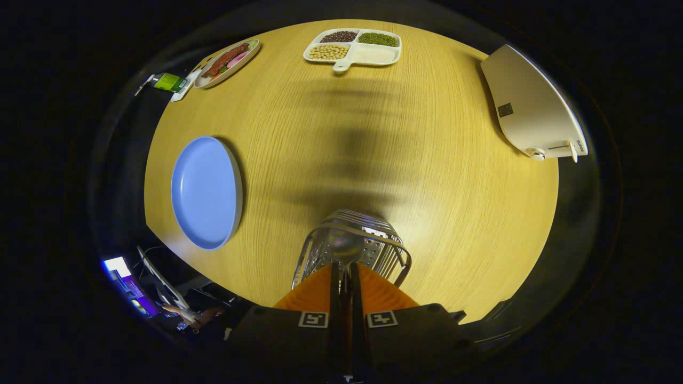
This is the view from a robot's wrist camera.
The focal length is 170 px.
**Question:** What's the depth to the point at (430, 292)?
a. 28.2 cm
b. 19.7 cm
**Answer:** b

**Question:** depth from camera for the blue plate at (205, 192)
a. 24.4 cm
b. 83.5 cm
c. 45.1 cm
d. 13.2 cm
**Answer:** a

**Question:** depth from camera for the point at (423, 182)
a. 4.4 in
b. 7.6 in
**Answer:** b

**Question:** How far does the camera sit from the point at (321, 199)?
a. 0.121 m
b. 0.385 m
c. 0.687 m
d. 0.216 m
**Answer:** d

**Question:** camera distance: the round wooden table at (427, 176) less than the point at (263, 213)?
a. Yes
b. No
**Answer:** a

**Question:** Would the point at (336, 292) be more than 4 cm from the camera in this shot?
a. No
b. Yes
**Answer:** b

